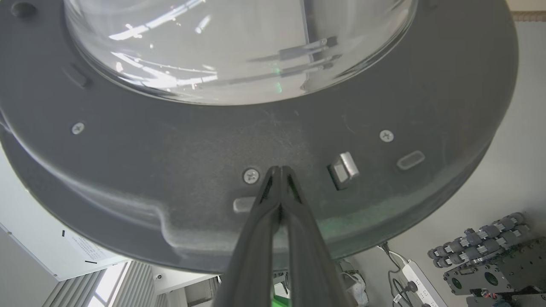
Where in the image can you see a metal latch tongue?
(343,170)

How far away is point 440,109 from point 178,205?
0.605 ft

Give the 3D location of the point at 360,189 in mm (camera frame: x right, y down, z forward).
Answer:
(52, 12, 123)

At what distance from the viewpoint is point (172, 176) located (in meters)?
0.127

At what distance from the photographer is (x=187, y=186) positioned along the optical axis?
0.409 ft

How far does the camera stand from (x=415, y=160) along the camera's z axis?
0.422 feet

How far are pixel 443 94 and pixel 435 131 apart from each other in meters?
0.032

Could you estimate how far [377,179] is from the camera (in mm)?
125

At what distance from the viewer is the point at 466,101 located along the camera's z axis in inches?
5.53

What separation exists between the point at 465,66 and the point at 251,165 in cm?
17.6

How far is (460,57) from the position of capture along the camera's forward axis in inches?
5.97

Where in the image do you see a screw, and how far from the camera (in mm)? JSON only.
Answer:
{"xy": [251, 175], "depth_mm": 129}

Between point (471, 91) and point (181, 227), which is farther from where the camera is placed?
point (471, 91)

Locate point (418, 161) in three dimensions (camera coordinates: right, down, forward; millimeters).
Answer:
(92, -4, 128)

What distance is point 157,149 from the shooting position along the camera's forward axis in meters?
0.137

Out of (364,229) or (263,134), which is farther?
(263,134)

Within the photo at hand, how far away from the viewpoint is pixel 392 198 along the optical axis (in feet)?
0.391

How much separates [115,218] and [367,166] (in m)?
0.159
